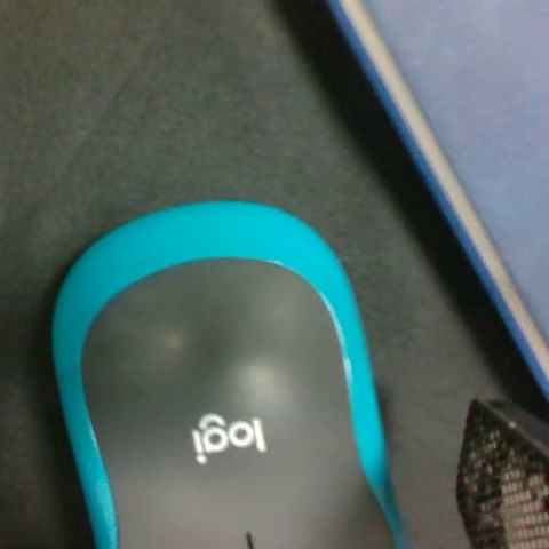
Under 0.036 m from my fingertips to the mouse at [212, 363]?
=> Yes
